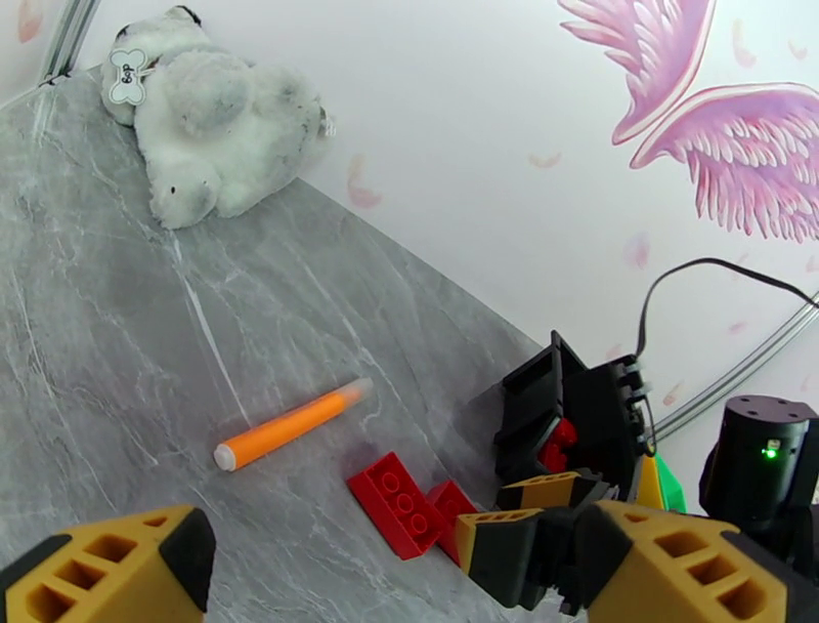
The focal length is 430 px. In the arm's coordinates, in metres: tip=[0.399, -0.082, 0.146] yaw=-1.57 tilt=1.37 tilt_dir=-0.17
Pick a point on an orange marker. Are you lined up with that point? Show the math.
Orange marker: pixel (240, 451)
Going straight down, the gripper lands at: (216, 587)
Error right in the image ≈ -0.006 m (measured parallel to the ground, though from here the point appears right of the landing spot)
Error up in the image ≈ 0.074 m
Image right, in the arm's axes = (cos(yaw), sin(yaw)) = (cos(-1.57), sin(-1.57)) = (0.001, -1.000)
Image up, in the arm's axes = (-sin(yaw), cos(yaw)) = (1.000, 0.001)
Move = error right × image right + error up × image up = -0.006 × (0.001, -1.000) + 0.074 × (1.000, 0.001) = (0.074, 0.006) m
Target = tip + move = (0.399, -0.082) + (0.074, 0.006) = (0.473, -0.076) m
Length of the move = √(0.074² + 0.006²) = 0.074 m
Lined up (within 0.02 m)? 0.074 ≥ 0.02, so no
